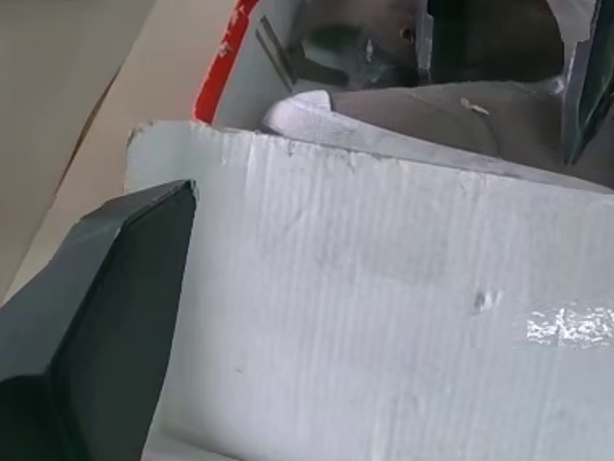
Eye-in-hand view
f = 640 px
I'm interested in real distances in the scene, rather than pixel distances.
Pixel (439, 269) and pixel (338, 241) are four centimetres apart.
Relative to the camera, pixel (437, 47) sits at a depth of twenty-eight centimetres.
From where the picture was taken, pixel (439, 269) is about twenty-five centimetres away.
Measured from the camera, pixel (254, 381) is twenty-nine centimetres away.
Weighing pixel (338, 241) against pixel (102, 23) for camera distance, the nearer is pixel (338, 241).
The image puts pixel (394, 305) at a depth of twenty-six centimetres.
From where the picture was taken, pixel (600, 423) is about twenty-four centimetres away.
